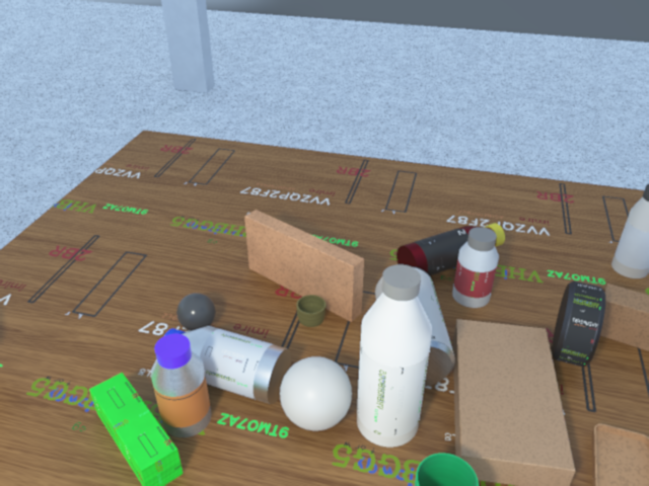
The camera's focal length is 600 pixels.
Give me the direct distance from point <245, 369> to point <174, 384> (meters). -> Approximately 0.072 meters
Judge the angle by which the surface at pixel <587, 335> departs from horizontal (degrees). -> Approximately 63 deg
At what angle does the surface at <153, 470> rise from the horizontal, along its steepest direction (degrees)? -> Approximately 89 deg
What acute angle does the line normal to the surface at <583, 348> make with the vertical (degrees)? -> Approximately 84 deg
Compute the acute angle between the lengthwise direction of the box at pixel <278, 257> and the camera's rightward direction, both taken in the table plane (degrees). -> Approximately 38 deg
